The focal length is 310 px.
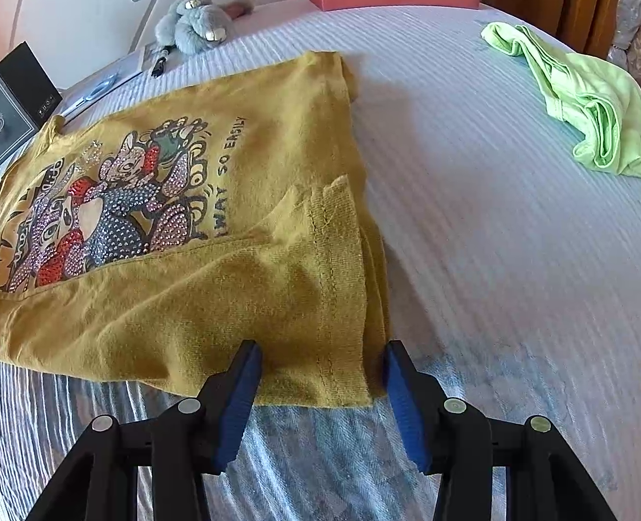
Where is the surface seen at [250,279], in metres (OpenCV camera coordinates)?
(-0.028, 0.008, 0.121)

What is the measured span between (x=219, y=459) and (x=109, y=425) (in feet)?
0.11

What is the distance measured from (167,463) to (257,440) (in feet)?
0.24

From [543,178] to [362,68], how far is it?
17.8cm

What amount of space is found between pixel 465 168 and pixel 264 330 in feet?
0.49

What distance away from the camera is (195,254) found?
0.456 ft

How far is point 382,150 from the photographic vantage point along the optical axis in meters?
0.18

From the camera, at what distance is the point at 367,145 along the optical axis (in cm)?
18.5

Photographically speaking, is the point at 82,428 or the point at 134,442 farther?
the point at 82,428

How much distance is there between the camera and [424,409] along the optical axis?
7.5cm

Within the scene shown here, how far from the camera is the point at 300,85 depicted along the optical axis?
0.20 metres

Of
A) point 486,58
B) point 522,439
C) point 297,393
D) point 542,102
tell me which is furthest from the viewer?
point 486,58

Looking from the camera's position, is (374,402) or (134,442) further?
(374,402)

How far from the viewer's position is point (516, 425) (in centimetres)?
6.6

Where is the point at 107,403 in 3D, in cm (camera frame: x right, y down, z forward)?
(-12.0, 7.9, 12.6)

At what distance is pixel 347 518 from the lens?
9.5cm

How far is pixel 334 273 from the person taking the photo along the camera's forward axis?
115 mm

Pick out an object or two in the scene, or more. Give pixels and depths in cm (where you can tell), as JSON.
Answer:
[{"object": "shirt", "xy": [203, 289], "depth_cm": 12.2}, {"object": "grey plush toy", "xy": [192, 26], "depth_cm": 28.4}, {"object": "light-green garment", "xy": [604, 115]}]
